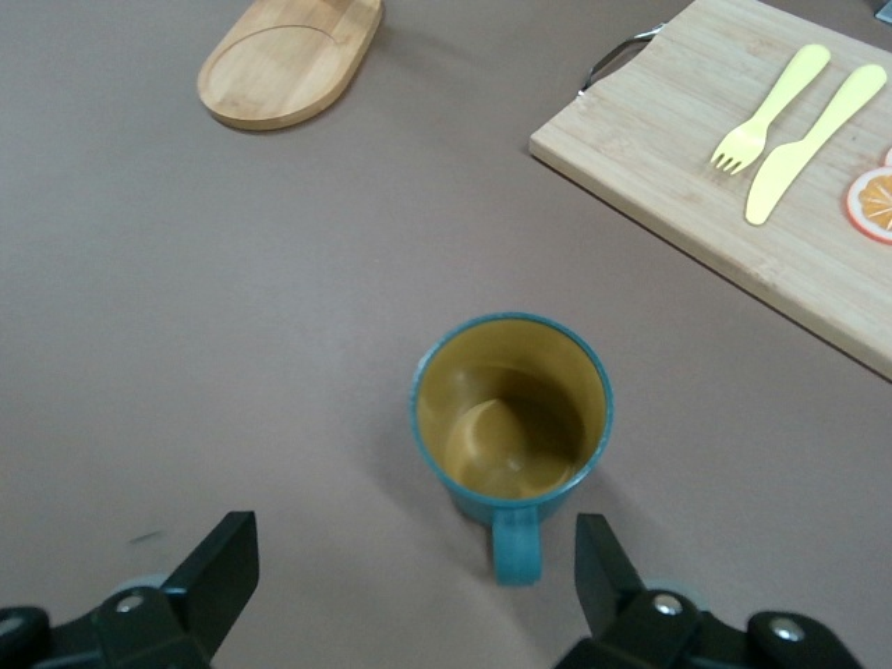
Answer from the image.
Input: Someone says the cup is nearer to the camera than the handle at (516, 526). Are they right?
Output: no
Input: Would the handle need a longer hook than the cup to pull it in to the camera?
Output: no
